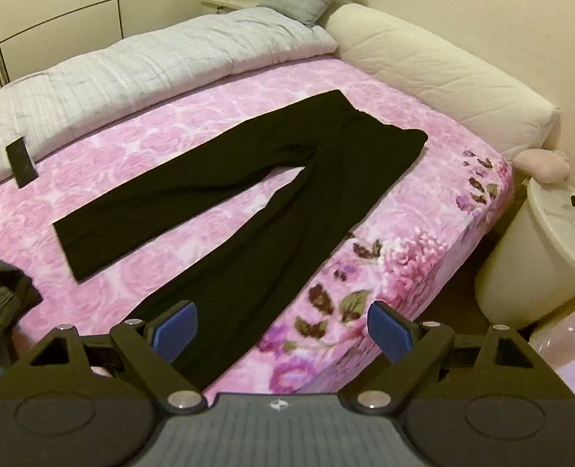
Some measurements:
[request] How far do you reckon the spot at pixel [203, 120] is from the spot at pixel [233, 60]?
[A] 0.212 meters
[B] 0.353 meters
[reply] [B] 0.353 meters
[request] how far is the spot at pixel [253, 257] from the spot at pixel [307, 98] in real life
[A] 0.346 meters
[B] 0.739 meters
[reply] [B] 0.739 meters
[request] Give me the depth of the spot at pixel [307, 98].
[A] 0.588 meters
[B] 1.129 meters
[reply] [B] 1.129 meters
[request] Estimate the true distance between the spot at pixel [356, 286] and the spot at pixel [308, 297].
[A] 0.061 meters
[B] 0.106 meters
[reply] [B] 0.106 meters
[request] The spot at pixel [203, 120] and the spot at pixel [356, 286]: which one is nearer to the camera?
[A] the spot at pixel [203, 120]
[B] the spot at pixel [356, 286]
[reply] [B] the spot at pixel [356, 286]
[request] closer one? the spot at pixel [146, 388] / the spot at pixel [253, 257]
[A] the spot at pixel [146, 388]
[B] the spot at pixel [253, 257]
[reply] [A] the spot at pixel [146, 388]
